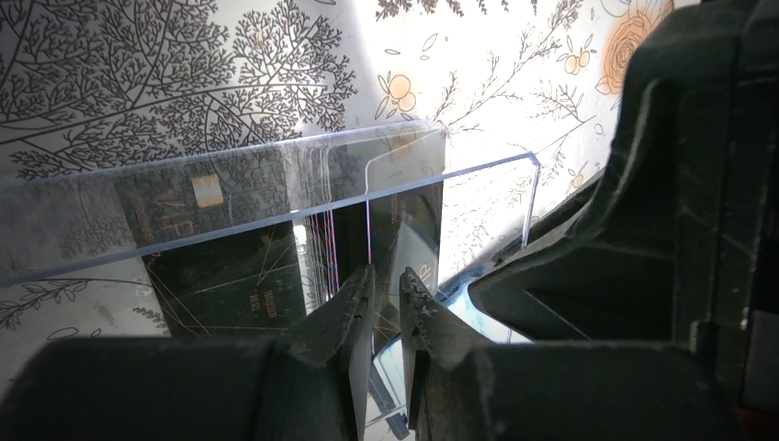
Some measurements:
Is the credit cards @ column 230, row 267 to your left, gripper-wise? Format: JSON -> {"value": true}
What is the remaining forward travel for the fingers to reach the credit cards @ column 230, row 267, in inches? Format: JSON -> {"value_in": 0.2}
